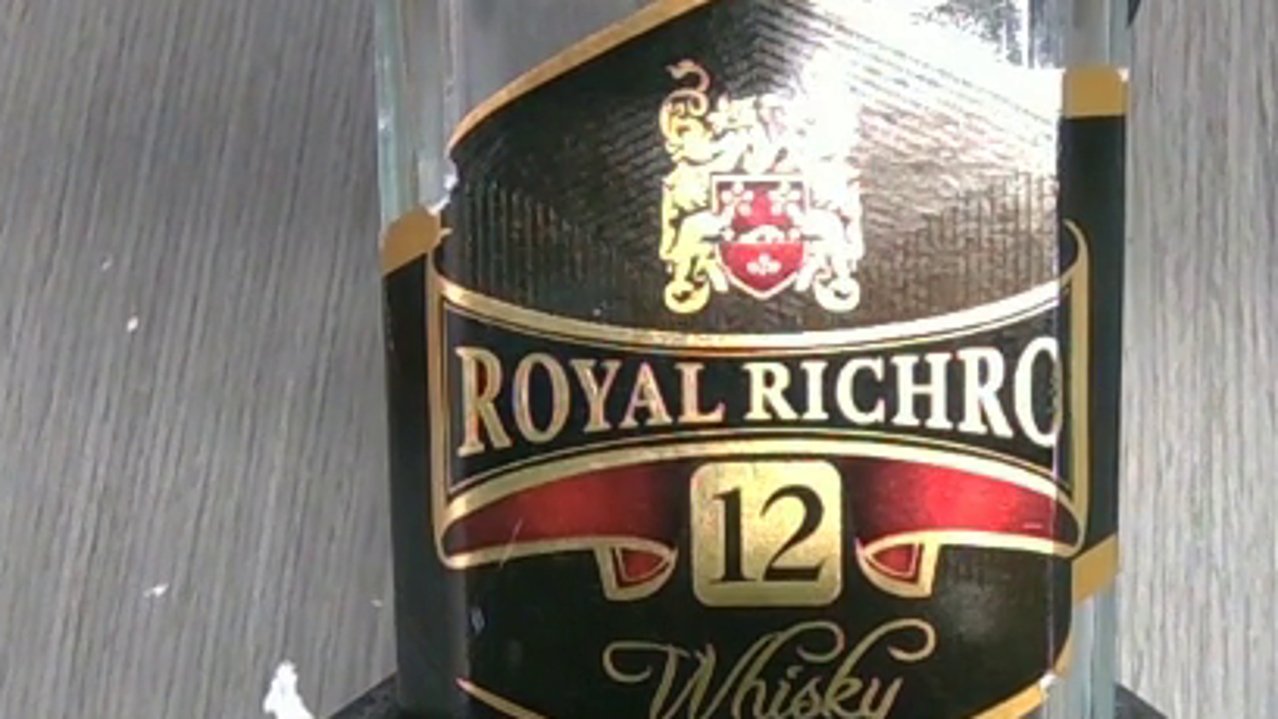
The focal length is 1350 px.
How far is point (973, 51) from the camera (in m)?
0.108
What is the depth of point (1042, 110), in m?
0.108
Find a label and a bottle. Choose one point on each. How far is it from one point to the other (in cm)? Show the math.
Label: at (754, 286), depth ≈ 10.7 cm
Bottle: at (754, 4), depth ≈ 10.6 cm
Difference across the image ≈ 2.2 cm
Depth difference = 10.7 - 10.6 = 0.1 cm
Total distance = √(difference across the image² + depth difference²) = √(2.2² + 0.1²) = 2.2 cm
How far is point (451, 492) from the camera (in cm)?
11.0
